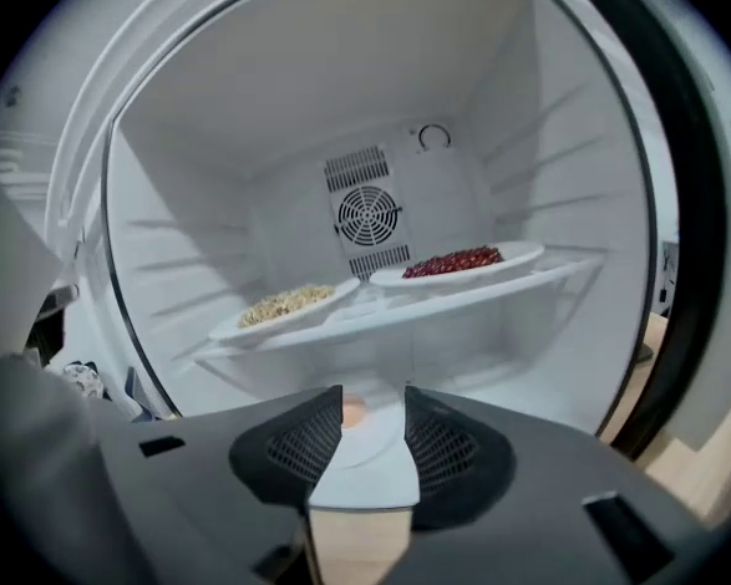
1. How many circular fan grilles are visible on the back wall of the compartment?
There is one circular fan grille.
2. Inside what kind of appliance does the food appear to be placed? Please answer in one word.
Refrigerator
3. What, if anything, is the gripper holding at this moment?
Nothing visible
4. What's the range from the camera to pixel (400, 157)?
Estimated at 22.9 cm.
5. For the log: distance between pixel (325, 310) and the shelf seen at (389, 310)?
About 4.7 cm, straight-line.
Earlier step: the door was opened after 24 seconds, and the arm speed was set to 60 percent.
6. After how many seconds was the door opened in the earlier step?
The door was opened after 24 seconds.
